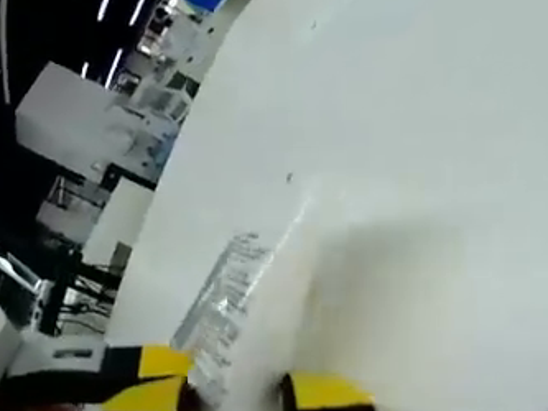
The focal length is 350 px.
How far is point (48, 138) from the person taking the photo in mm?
3757

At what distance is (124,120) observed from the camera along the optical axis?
3.737 meters

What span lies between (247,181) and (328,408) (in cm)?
20.1

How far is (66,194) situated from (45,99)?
1423 mm

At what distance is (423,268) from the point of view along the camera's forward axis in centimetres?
10.5

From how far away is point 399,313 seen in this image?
4.15 inches

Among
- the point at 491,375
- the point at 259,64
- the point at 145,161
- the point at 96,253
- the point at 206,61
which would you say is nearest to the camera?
the point at 491,375

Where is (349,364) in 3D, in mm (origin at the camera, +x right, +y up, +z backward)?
(28, -55, -111)

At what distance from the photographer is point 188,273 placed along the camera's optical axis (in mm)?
291

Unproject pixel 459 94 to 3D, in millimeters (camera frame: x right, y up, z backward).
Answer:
(76, 45, -121)

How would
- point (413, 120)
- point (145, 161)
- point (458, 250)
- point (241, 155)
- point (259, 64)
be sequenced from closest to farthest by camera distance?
1. point (458, 250)
2. point (413, 120)
3. point (241, 155)
4. point (259, 64)
5. point (145, 161)

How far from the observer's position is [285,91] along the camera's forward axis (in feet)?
0.941

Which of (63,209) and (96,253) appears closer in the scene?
(96,253)

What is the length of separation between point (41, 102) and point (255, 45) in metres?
4.502

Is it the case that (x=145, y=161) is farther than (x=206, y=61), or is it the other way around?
(x=145, y=161)

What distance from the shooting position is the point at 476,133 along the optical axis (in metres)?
0.108

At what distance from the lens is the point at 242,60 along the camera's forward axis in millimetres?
503

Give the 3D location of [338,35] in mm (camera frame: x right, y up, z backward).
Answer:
(53, 133, -245)

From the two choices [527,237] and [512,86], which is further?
[512,86]

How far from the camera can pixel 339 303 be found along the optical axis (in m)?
0.131

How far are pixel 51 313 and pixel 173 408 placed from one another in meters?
0.596

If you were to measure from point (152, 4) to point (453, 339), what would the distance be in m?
5.532

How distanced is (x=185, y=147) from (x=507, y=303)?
0.570 m
